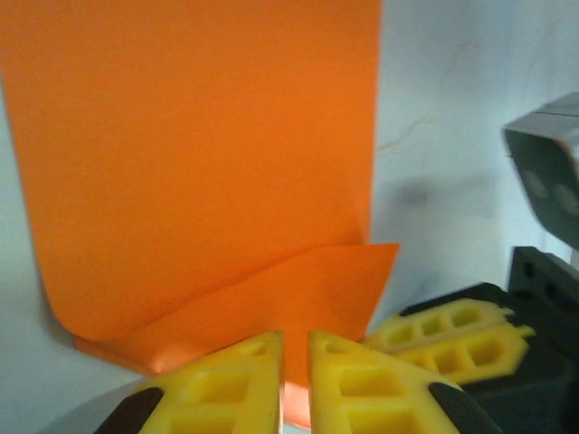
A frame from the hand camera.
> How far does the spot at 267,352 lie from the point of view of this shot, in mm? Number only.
78
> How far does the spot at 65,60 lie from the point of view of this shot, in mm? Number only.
63
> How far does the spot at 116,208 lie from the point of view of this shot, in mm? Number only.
72
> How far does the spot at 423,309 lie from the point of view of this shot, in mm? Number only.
141
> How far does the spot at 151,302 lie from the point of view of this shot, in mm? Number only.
80
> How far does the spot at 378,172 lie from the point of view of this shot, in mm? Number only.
136
